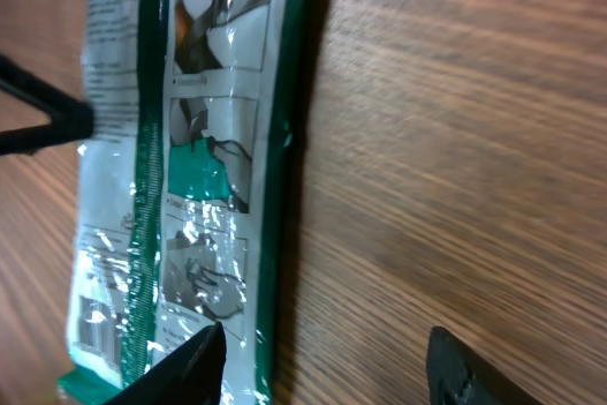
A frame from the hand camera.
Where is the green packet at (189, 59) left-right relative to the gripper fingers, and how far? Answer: 2.1 inches to the left
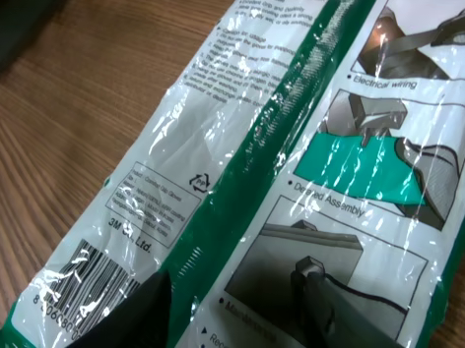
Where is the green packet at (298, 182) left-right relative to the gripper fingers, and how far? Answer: 0.8 inches to the right
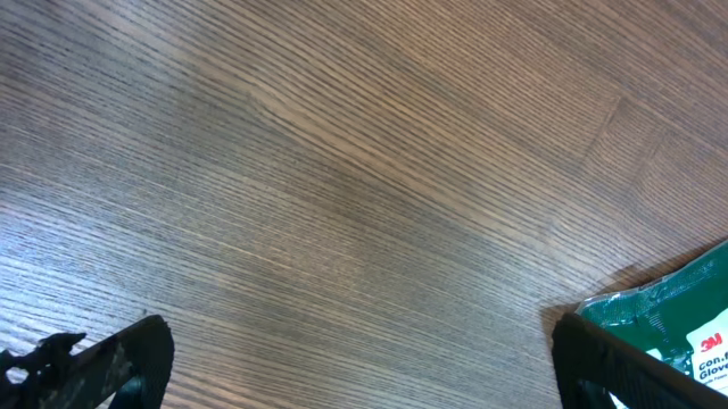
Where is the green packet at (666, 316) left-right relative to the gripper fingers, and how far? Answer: 7.0 inches to the right
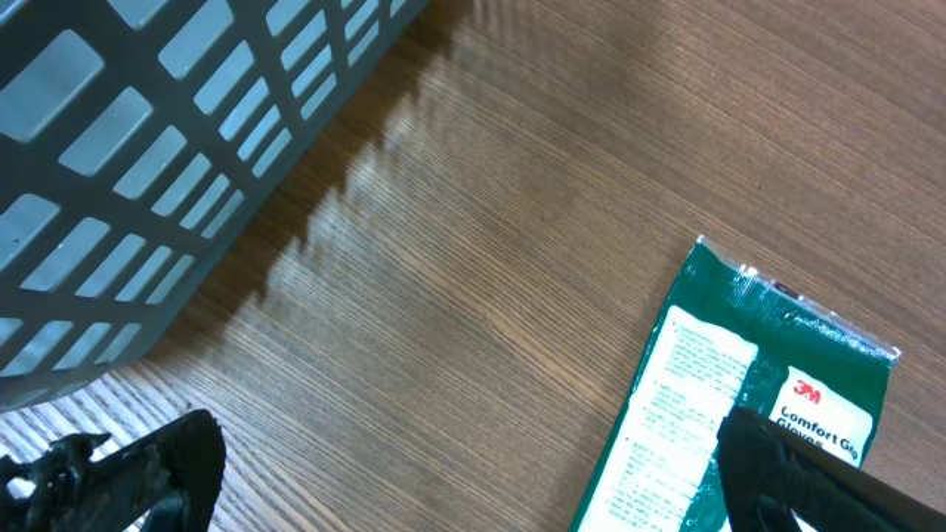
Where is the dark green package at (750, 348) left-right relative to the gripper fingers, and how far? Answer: 6.1 inches to the right
